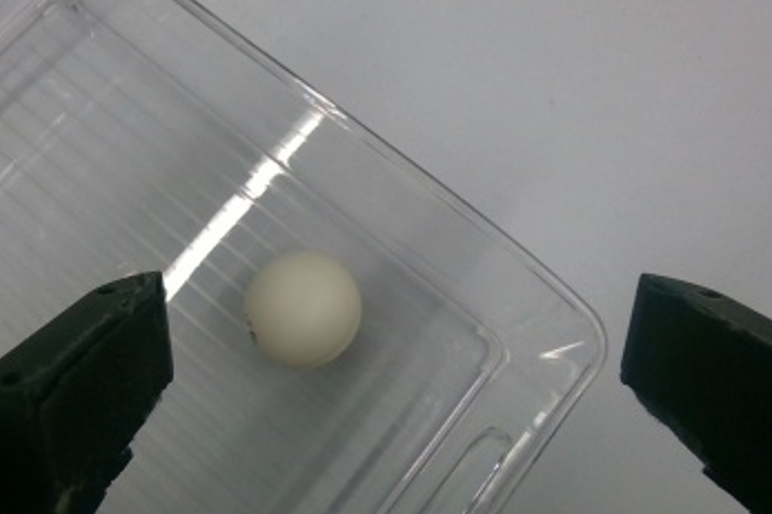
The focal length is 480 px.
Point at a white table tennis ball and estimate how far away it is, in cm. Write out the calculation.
Location: (303, 294)
Opposite edges: (245, 309), (361, 309)
Span in pixels = 361 - 245 = 116 px
Real span ≈ 4.1 cm
Depth = focal length * real span / span in pixels = 480 * 4.1 / 116 = 17.0 cm
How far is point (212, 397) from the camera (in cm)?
19.0
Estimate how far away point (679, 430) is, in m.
0.078
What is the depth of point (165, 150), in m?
0.208
